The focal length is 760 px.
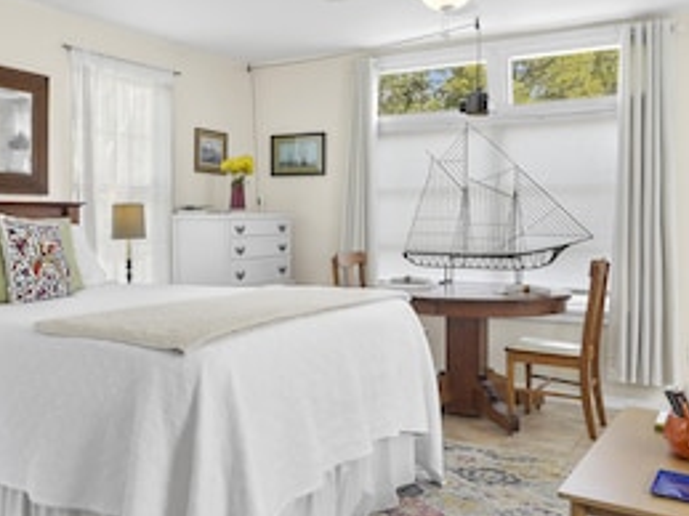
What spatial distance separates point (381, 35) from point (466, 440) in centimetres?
260

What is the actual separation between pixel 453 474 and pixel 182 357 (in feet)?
6.19

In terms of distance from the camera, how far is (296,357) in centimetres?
246

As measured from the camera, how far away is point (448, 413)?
466cm

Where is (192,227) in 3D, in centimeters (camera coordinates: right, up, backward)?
(-102, 21, -492)

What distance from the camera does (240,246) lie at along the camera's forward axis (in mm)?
5029

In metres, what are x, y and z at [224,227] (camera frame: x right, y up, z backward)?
(-0.81, 0.21, -4.94)

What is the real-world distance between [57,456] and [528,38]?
401cm

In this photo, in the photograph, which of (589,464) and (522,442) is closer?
(589,464)

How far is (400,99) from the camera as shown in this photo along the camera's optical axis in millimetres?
5483

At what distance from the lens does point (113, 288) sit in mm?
3601

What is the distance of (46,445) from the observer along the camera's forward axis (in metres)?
2.16

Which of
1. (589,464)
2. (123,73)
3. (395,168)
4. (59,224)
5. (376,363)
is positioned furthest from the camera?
(395,168)

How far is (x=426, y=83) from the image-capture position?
5.41m

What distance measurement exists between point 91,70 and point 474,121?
8.34 ft

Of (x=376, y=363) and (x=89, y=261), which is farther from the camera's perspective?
(x=89, y=261)

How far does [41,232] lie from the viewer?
3292 millimetres

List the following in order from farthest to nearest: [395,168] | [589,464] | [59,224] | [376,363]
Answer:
[395,168]
[59,224]
[376,363]
[589,464]

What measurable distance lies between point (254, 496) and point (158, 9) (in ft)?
10.3

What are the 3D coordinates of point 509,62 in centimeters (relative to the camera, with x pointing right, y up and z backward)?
(106, 130, -511)

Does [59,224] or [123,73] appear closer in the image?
[59,224]

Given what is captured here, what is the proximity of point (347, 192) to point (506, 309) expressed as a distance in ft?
5.86

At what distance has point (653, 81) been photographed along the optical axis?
4567 millimetres
